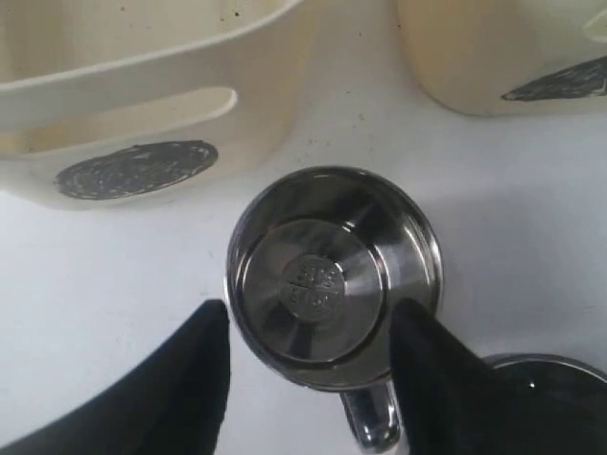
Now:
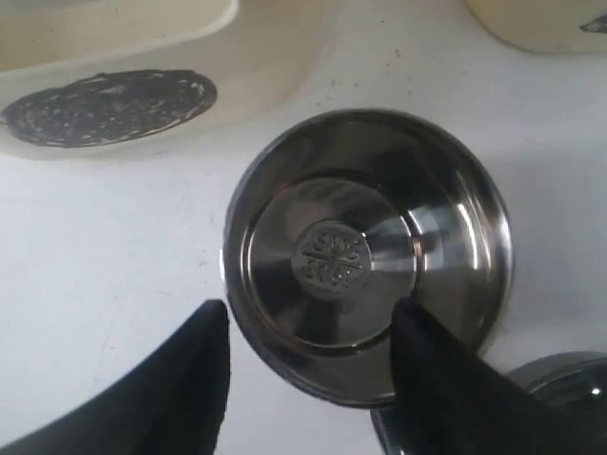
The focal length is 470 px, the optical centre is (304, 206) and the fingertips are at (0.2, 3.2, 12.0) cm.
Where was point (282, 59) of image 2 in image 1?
[268, 127]
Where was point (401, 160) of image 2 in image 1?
[360, 202]
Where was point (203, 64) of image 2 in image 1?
[210, 136]
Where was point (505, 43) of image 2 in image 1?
[447, 108]
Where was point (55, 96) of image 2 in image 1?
[98, 162]
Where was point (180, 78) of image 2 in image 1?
[192, 146]
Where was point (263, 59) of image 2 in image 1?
[254, 129]
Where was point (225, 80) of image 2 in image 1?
[224, 145]
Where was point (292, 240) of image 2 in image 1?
[278, 272]
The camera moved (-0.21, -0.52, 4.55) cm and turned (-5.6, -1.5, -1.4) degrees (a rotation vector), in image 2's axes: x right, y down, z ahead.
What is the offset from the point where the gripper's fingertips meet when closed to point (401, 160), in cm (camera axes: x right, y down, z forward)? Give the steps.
Match in image 1: (360, 202)
Lens distortion: small
Corrected for the turn = (360, 202) rotated by (5.6, 1.5, 1.4) degrees = (374, 157)
Disparity in x = 374 - 401 = -27 px
Pixels from centre = 374 - 304 = 70 px
Depth = (focal length * move right - pixels from centre * move ahead) / disparity = (470 * (-0.21) - 70 * 4.55) / (-27) = (-98.7 - 318.5) / (-27) = -417.2 / (-27) = 15.5 cm
Right of the camera = (x - centre x) * depth / focal length = (401 - 304) * 15.5 / 470 = 3.2 cm
Down from the camera = (y - centre y) * depth / focal length = (160 - 206) * 15.5 / 470 = -1.5 cm
Offset = (right, down, depth) - fingertips = (3.2, -1.5, 15.5) - (0.2, 3.2, 12.0) = (3.0, -4.7, 3.5) cm
If I closed now, would that point be between the fingertips? no
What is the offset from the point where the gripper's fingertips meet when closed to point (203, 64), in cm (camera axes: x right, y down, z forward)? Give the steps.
Match in image 1: (210, 136)
Lens distortion: small
Corrected for the turn = (210, 136) rotated by (5.6, 1.5, 1.4) degrees = (223, 86)
Disparity in y = 86 - 64 = 22 px
Pixels from centre = 86 - 206 = -120 px
Depth = (focal length * move down - pixels from centre * move ahead) / disparity = (470 * (-0.52) - (-120) * 4.55) / 22 = (-244.4 - (-546)) / 22 = 301.6 / 22 = 13.7 cm
Right of the camera = (x - centre x) * depth / focal length = (203 - 304) * 13.7 / 470 = -2.9 cm
Down from the camera = (y - centre y) * depth / focal length = (64 - 206) * 13.7 / 470 = -4.1 cm
Offset = (right, down, depth) - fingertips = (-2.9, -4.1, 13.7) - (0.2, 3.2, 12.0) = (-3.1, -7.3, 1.7) cm
If I closed now, would that point be between the fingertips? no
